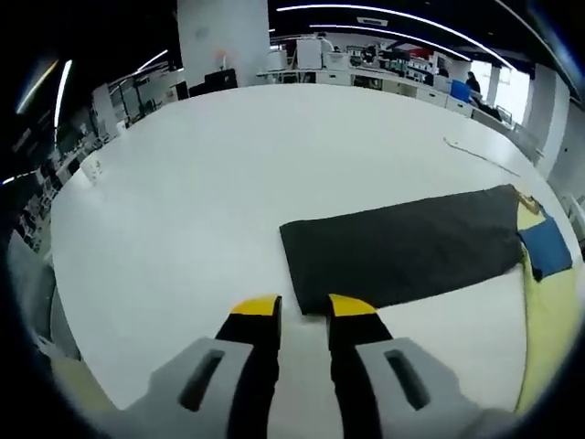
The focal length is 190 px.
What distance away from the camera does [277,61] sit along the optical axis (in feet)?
5.580

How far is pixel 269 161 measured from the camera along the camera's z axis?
0.276 meters

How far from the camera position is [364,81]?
11.834 ft

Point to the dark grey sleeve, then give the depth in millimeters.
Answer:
(402, 247), 162 millimeters

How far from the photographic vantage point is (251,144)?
0.322 metres

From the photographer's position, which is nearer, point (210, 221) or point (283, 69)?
point (210, 221)

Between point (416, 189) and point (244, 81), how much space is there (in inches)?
95.75

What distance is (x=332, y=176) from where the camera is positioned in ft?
0.796

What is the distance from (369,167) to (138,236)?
33.1 cm

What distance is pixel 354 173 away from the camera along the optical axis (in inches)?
9.77

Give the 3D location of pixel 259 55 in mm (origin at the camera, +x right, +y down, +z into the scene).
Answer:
(-533, -2035, 1776)

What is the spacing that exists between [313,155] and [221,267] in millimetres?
205

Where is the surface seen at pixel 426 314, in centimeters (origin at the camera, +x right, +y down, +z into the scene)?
(10.1, 7.9, 11.7)

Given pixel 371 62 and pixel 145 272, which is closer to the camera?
pixel 145 272

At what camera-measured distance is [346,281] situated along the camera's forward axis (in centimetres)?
14.6

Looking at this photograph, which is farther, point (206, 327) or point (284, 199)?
point (284, 199)

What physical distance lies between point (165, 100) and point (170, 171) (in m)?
5.246

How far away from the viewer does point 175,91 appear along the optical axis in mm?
1951
